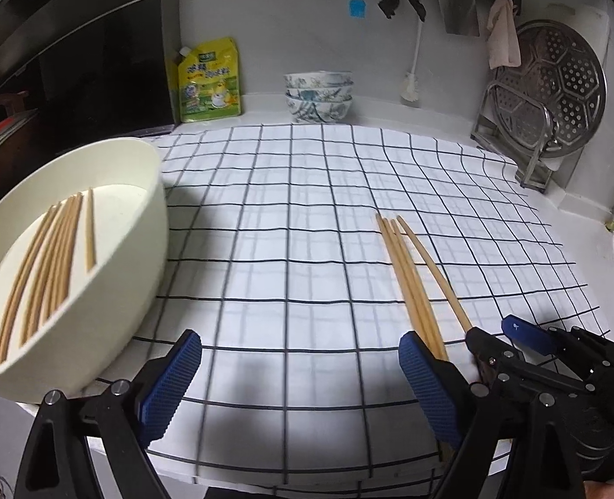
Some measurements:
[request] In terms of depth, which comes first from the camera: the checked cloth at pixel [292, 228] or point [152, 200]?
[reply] Point [152, 200]
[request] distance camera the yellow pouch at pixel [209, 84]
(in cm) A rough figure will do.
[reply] 43 cm
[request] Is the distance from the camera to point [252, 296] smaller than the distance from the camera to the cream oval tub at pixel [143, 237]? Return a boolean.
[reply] False
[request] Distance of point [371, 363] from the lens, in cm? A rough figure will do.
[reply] 16 cm
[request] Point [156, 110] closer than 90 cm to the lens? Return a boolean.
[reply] True
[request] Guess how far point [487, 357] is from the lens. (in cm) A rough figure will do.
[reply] 13 cm
